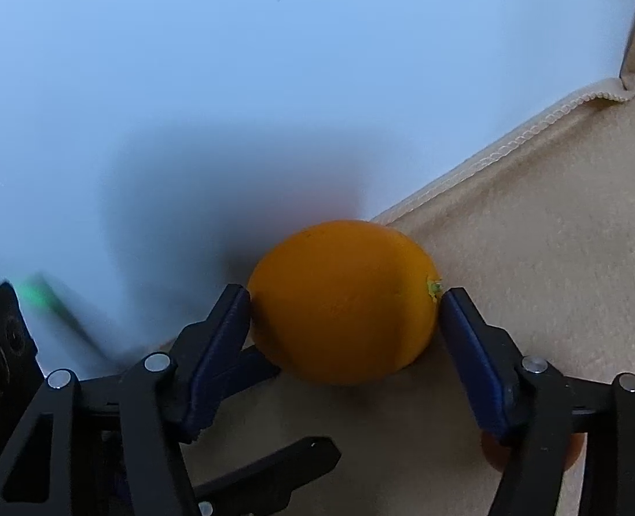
foreground pick, the spot at pixel (x=472, y=233) vs the spot at pixel (x=580, y=362): The spot at pixel (x=580, y=362).
foreground pick, the spot at pixel (x=372, y=69) vs the spot at pixel (x=198, y=19): The spot at pixel (x=198, y=19).
depth to the spot at pixel (x=131, y=114): 0.096m.
camera range to the spot at pixel (x=627, y=266): 0.088m.
range to the spot at pixel (x=469, y=348): 0.086m.
